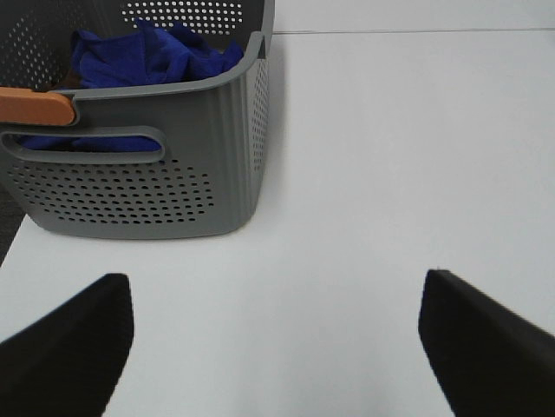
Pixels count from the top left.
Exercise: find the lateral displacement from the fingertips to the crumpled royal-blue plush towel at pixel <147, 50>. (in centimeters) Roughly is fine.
left 13 centimeters

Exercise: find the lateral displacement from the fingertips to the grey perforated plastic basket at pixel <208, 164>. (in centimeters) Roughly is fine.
left 5 centimeters

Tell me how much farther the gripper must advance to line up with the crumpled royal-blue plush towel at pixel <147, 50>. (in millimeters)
approximately 363 millimeters

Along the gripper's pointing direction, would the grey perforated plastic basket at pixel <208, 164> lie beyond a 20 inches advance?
no

